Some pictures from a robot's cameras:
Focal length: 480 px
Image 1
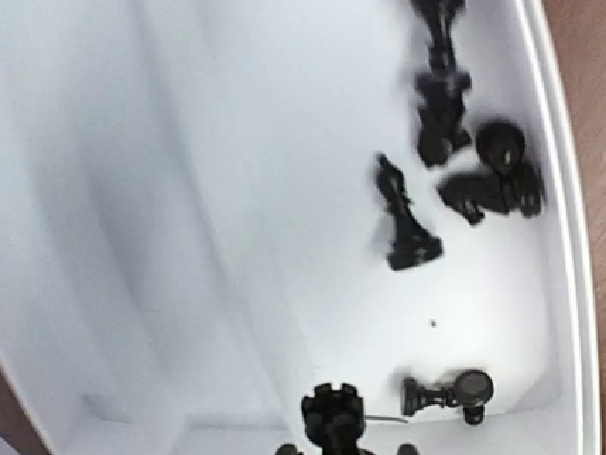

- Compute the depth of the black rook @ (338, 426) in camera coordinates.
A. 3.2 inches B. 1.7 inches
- A.
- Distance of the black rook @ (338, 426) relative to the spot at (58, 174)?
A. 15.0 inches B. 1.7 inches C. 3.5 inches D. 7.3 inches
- D.
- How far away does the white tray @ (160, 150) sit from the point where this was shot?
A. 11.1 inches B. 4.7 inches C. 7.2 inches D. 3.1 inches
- C.
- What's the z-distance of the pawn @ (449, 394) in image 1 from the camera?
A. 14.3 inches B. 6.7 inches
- B.
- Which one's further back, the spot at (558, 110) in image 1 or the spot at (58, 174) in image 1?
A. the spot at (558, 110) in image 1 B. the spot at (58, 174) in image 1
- B.
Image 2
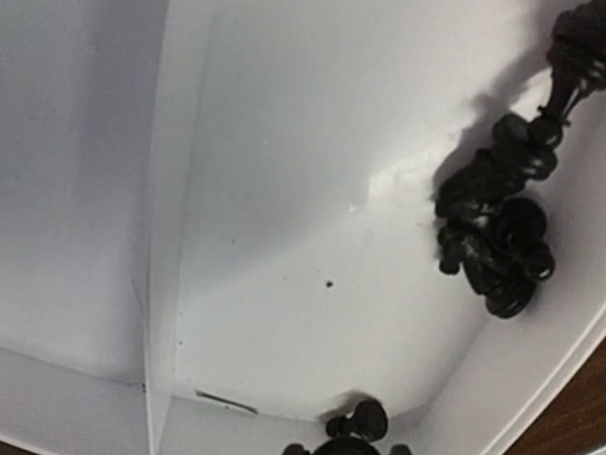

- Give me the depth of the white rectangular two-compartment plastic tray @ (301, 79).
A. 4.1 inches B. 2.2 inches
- A.
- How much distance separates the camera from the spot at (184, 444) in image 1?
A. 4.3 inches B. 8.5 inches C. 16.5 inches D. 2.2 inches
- B.
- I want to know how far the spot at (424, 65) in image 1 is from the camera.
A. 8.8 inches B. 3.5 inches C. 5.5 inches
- C.
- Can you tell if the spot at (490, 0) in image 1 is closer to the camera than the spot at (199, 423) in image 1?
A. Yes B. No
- A.
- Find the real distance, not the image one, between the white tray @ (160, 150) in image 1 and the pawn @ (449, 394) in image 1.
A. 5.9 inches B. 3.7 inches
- A.
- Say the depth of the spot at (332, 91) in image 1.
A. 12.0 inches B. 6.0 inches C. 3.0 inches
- B.
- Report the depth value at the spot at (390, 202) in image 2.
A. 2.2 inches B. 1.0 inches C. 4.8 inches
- C.
